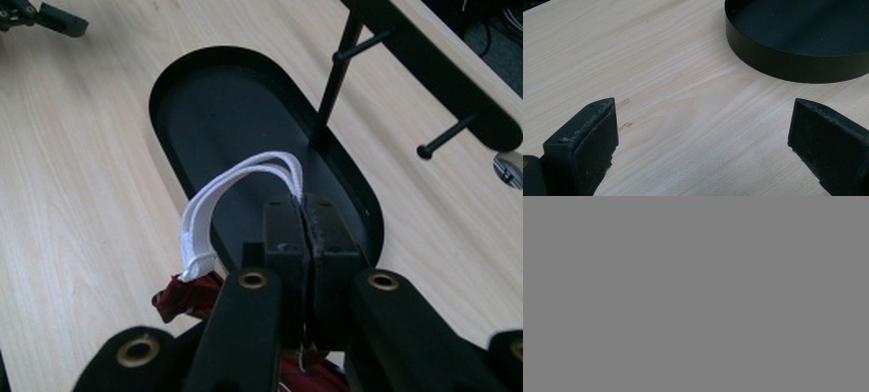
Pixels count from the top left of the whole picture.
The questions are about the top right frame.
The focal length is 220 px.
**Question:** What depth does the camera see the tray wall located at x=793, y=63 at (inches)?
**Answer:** 6.9 in

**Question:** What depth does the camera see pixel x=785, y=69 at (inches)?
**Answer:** 7.2 in

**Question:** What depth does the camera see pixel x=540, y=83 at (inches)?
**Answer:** 9.8 in

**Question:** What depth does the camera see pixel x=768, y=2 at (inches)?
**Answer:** 10.0 in

